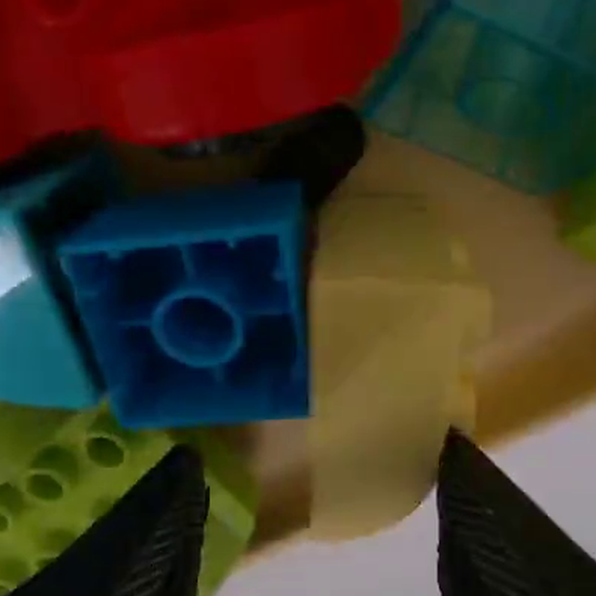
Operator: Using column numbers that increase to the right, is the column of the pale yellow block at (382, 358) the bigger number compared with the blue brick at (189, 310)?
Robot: yes
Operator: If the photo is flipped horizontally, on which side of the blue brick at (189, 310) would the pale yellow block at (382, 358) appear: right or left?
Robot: left
